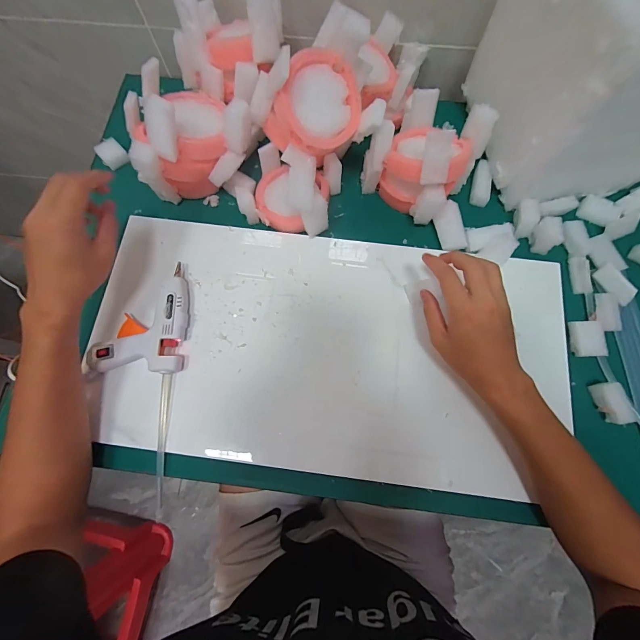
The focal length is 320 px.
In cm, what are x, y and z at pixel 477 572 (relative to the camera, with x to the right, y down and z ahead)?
(48.6, 78.0, 100.2)

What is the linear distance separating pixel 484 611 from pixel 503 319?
1132 mm

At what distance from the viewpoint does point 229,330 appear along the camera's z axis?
1.360ft

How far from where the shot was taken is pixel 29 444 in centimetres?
30.7

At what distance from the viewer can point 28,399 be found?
310mm

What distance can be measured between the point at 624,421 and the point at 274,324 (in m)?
0.420

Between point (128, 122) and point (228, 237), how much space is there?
17.7 cm

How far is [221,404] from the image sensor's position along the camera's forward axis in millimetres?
393

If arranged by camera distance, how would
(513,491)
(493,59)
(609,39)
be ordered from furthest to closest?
1. (493,59)
2. (513,491)
3. (609,39)

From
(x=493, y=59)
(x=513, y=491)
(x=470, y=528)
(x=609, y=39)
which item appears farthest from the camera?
(x=470, y=528)

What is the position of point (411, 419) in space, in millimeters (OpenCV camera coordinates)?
(108, 118, 384)

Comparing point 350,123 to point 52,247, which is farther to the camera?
point 350,123

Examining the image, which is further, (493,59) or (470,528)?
(470,528)

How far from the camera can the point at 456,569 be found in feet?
3.314

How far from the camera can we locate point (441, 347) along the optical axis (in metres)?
0.347

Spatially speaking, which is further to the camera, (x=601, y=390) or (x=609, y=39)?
(x=601, y=390)

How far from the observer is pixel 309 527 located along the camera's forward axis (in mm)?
480

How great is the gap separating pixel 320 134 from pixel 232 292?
220 mm

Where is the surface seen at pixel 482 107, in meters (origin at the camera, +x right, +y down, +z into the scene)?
(0.193, -0.253, 0.386)

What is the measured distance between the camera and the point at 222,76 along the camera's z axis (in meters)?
0.417

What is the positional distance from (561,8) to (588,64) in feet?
0.226

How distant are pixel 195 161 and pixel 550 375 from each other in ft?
1.724

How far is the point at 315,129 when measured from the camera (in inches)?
14.85
